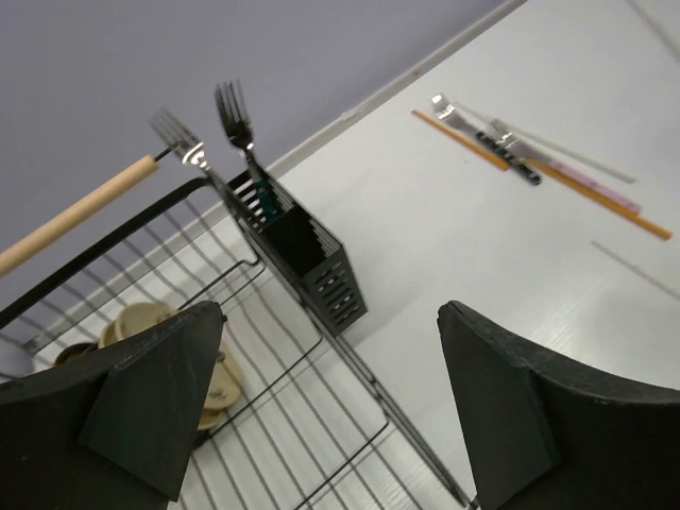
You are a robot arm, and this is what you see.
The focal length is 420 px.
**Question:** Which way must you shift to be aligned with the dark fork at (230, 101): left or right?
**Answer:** Left, no doubt.

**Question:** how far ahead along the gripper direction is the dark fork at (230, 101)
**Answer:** About 28.4 cm along the axis.

